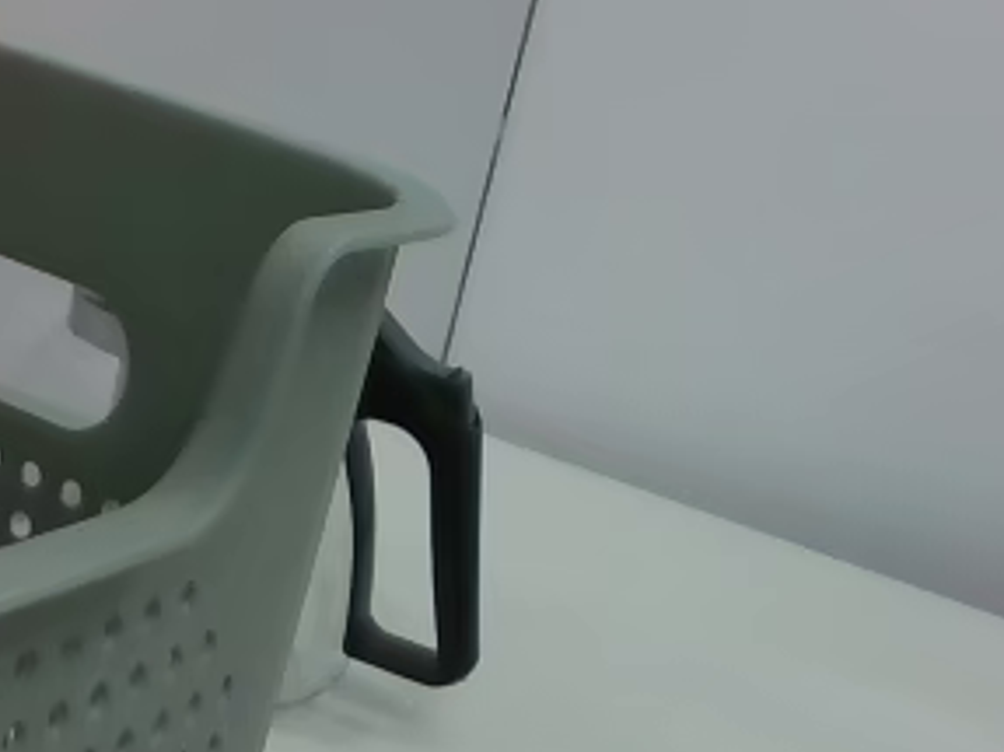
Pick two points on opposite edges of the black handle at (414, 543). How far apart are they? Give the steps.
Real size: about 10.0 cm
Opposite edges: (414, 344), (414, 680)
Size in the image = 680 - 344 = 336 px
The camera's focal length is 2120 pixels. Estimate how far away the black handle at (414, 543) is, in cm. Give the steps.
Distance = focal length * real size / size in the image = 2120 * 10.0 / 336 = 63.1 cm
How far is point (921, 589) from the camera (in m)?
0.950
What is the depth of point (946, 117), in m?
0.896
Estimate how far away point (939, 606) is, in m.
0.884
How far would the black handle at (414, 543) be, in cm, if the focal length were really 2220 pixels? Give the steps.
Distance = focal length * real size / size in the image = 2220 * 10.0 / 336 = 66.1 cm
